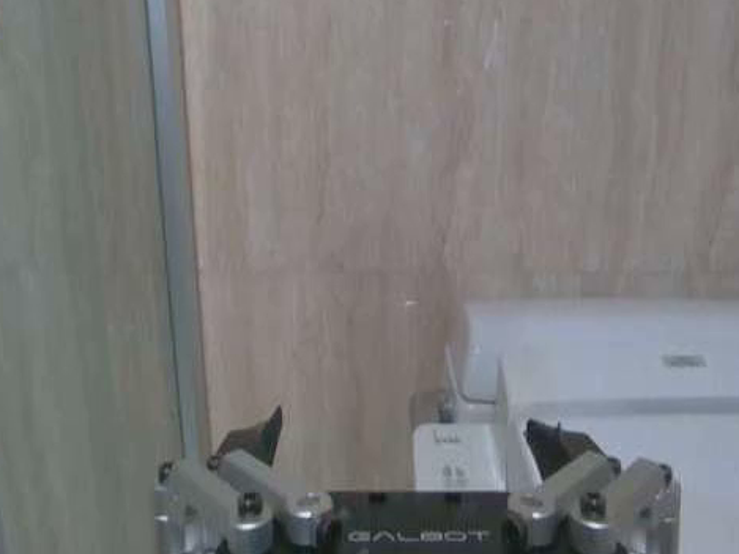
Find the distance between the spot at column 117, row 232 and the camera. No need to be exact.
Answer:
Close to 71 centimetres.
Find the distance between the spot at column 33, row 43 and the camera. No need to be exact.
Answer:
Close to 67 centimetres.
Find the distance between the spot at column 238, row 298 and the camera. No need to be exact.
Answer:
Close to 75 centimetres.
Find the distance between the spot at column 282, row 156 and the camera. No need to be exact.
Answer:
Close to 71 centimetres.
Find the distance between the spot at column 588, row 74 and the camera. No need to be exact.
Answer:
Close to 67 centimetres.
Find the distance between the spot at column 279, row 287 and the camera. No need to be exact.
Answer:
Close to 74 centimetres.
